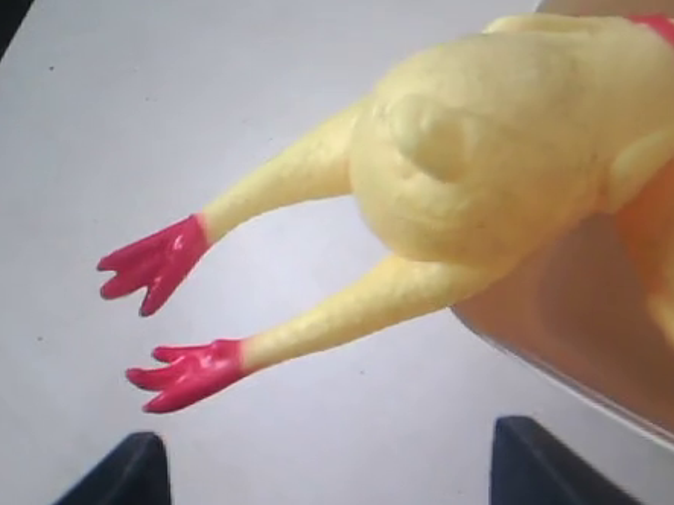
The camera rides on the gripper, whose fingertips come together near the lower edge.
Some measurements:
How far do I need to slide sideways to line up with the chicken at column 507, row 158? right 5.7 centimetres
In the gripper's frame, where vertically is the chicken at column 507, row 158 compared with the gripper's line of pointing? up 2.8 centimetres
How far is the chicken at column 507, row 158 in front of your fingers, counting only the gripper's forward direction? approx. 12.6 centimetres
